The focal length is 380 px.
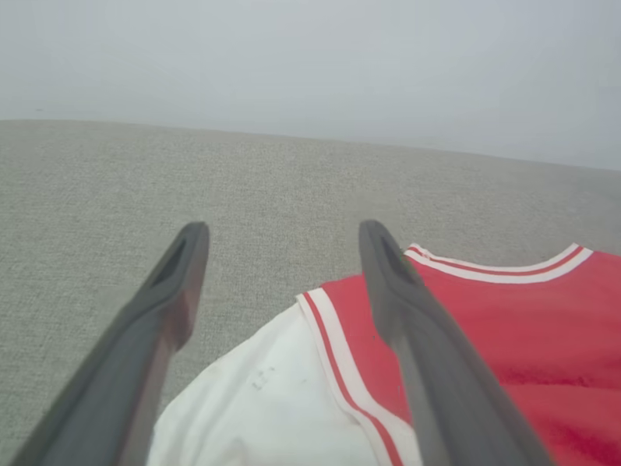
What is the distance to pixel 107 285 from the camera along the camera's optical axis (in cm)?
23.2

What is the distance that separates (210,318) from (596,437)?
0.20 meters

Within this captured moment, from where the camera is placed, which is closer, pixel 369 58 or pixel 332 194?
pixel 332 194

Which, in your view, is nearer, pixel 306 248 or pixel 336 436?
pixel 336 436

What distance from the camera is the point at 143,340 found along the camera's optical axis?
6.9cm

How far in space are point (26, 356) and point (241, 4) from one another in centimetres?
48.3

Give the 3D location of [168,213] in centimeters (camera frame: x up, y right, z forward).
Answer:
(1.6, -11.0, 29.0)

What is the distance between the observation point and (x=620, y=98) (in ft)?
1.99

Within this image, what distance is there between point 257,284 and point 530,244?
228 mm

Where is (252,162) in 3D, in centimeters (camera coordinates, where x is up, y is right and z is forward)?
(7.1, -5.8, 37.6)

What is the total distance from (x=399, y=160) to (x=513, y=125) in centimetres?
32.7

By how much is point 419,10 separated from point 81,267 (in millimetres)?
523

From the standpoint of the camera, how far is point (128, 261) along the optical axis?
0.25 meters

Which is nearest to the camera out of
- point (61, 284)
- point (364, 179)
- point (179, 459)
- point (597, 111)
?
point (179, 459)

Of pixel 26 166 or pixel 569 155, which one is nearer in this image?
pixel 26 166

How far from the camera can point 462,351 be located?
6.8cm

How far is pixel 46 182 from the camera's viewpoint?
30.5 centimetres

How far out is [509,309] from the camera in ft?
0.83

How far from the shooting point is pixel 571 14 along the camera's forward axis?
1.720 feet

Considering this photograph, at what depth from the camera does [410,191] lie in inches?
14.21

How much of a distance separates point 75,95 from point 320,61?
1.242 ft

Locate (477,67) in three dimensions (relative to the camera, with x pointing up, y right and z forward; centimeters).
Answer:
(25.1, 25.3, 56.5)

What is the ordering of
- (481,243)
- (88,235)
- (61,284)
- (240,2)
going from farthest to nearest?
1. (240,2)
2. (481,243)
3. (88,235)
4. (61,284)
